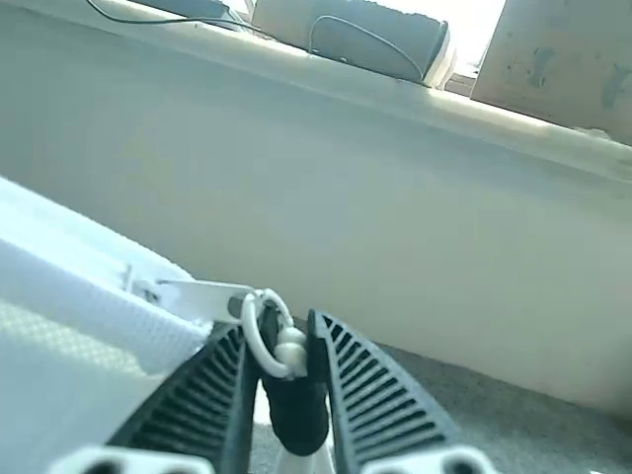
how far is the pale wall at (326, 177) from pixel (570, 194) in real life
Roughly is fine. about 11 in
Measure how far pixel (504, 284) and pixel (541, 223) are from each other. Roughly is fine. about 3 in
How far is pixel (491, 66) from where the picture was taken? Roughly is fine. about 21 in
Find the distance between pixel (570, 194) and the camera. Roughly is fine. about 20 in
